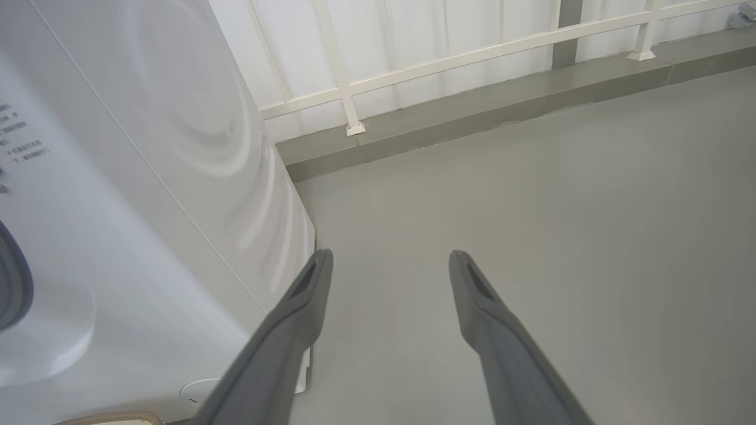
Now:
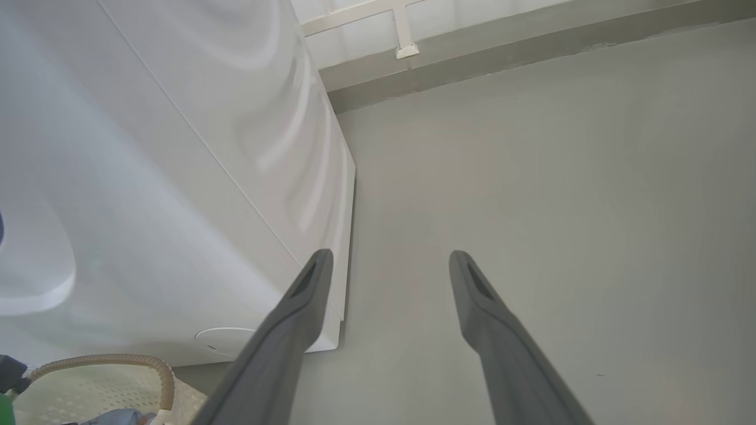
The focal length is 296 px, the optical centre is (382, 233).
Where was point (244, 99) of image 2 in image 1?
[228, 198]
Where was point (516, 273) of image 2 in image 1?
[448, 311]
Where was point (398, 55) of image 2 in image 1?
[348, 132]
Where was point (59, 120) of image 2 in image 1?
[116, 235]
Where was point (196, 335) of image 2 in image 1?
[182, 388]
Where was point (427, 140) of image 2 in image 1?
[376, 204]
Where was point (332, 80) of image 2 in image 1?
[290, 153]
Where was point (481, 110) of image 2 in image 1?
[418, 177]
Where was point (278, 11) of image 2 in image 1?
[249, 122]
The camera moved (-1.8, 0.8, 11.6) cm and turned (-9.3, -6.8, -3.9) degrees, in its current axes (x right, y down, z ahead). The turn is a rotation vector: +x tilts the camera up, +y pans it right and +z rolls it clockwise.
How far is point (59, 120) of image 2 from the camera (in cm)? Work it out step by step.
Same point in image 1: (116, 235)
Lens distortion: too large to triangulate
Estimated depth ~ 15.5 cm
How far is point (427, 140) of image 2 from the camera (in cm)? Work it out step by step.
Same point in image 1: (376, 204)
Lens distortion: small
Corrected for the turn = (376, 204) rotated by (9.3, 6.8, 3.9) degrees = (415, 155)
Shift in y = 155 - 140 = 15 px
Pixels from centre = 155 - 233 = -78 px
Depth = (focal length * move down - pixels from centre * move ahead) / shift = (296 * 0.8 - (-78) * 11.6) / 15 = (236.8 - (-904.8)) / 15 = 1141.6 / 15 = 76.1 cm
